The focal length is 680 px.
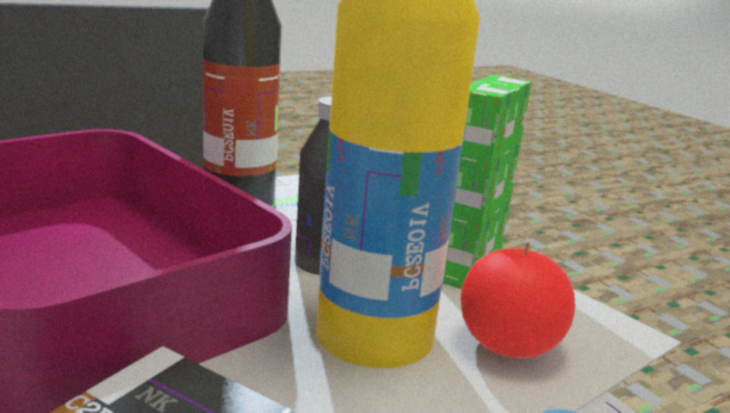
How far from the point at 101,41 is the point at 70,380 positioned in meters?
0.570

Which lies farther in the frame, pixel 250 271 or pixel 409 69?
pixel 250 271

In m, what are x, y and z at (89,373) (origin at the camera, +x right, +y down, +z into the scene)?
(-0.161, 0.098, 0.394)

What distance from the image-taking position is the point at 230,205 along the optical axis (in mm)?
551

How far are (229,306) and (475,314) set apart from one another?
0.168 m

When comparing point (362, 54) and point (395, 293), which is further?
point (395, 293)

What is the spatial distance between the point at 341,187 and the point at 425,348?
0.134m

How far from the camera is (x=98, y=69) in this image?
2.794 ft

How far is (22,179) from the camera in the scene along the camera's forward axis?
629 millimetres

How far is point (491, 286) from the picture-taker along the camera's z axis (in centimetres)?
45.9

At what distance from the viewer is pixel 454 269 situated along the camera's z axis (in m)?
0.575

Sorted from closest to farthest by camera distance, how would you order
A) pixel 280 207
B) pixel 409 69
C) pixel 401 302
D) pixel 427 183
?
pixel 409 69 < pixel 427 183 < pixel 401 302 < pixel 280 207

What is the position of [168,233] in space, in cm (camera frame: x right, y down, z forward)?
(-18.2, 2.5, 62.5)

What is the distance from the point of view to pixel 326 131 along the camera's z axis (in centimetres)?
54.7

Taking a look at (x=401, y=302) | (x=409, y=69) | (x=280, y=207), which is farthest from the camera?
(x=280, y=207)

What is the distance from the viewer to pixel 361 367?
1.514 feet

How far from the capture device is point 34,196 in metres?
0.641

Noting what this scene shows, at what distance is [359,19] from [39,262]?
347mm

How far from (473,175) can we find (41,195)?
41.0 cm

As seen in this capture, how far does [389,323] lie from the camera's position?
450 millimetres

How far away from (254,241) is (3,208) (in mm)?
264

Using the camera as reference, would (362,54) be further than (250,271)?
No

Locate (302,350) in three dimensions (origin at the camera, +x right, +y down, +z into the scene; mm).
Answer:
(-44, 101, 475)
